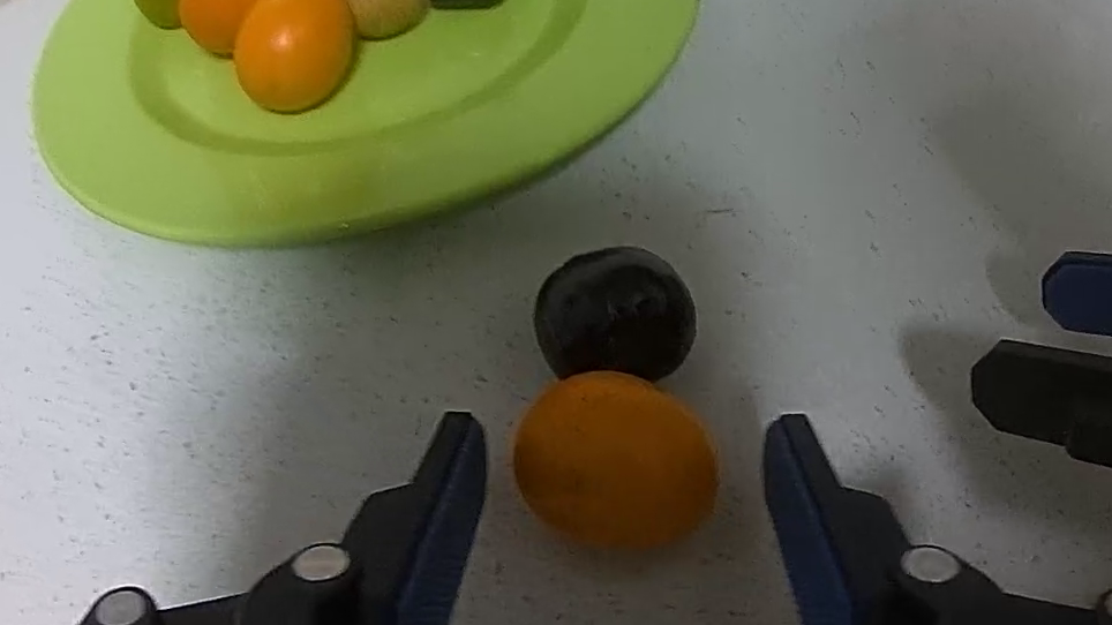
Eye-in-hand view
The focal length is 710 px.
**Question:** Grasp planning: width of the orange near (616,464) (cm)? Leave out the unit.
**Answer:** 3.4

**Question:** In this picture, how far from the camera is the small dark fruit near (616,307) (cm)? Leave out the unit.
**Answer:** 12.8

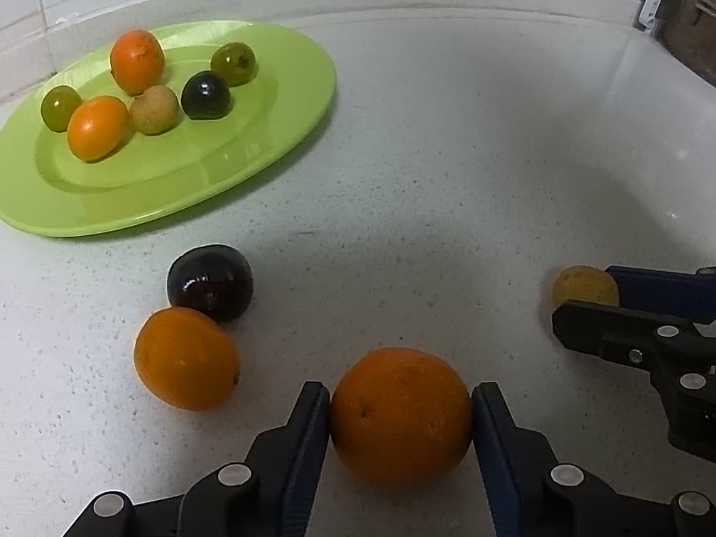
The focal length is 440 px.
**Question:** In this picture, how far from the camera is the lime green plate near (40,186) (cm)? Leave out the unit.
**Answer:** 16.3

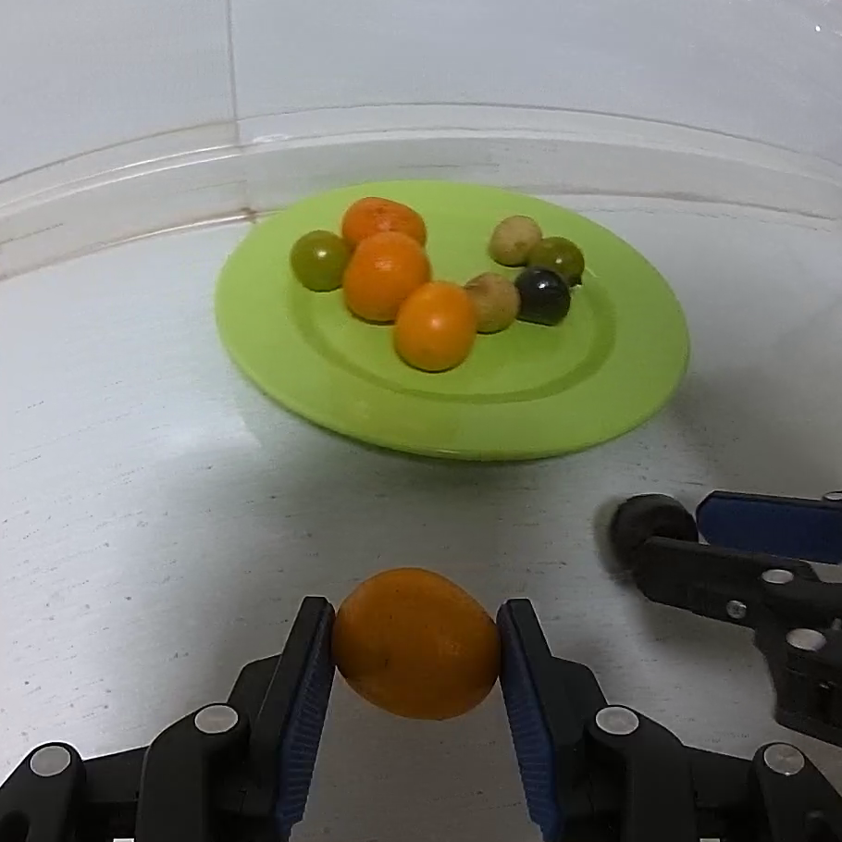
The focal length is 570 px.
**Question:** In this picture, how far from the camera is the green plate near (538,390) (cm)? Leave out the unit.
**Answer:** 22.3

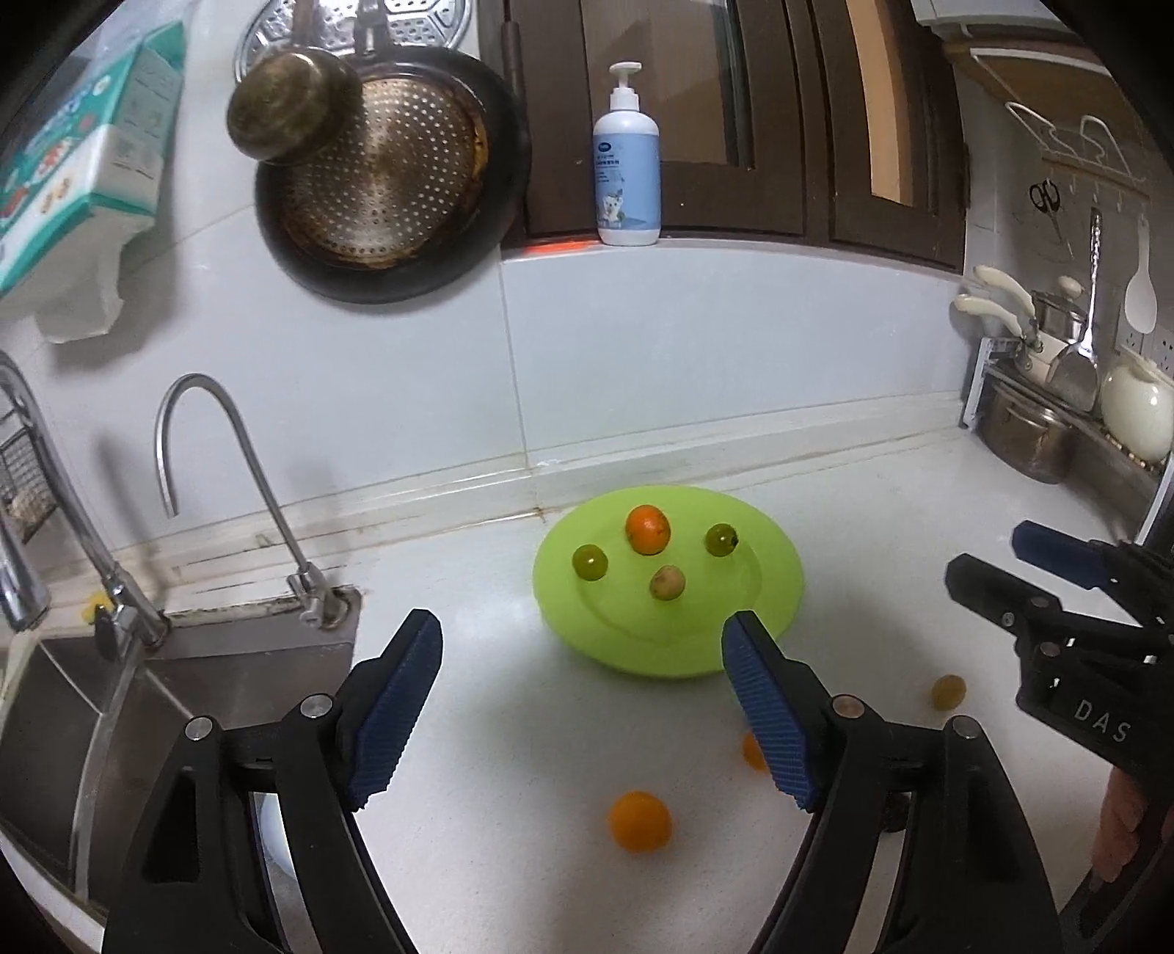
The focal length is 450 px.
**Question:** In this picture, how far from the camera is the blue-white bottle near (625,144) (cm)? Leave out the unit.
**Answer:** 29.9

